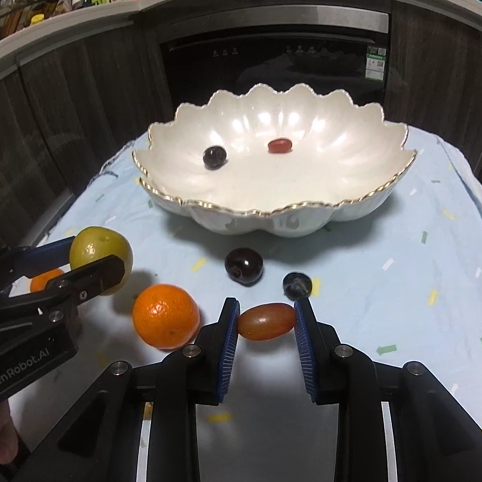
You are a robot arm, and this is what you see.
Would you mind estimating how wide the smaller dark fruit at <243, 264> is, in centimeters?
The real-world width of the smaller dark fruit at <243, 264> is close to 2.8 centimeters.
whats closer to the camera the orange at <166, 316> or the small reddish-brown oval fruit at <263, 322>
From the camera's viewpoint, the closer of the orange at <166, 316> and the small reddish-brown oval fruit at <263, 322> is the small reddish-brown oval fruit.
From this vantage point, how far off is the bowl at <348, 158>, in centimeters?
The distance from the camera to the bowl at <348, 158> is 26.5 centimeters.
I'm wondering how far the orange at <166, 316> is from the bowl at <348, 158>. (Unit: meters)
Straight-line distance, the bowl at <348, 158> to the orange at <166, 316>: 0.247 meters.
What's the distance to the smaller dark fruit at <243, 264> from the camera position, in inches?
Looking through the camera, the smaller dark fruit at <243, 264> is about 6.7 inches away.
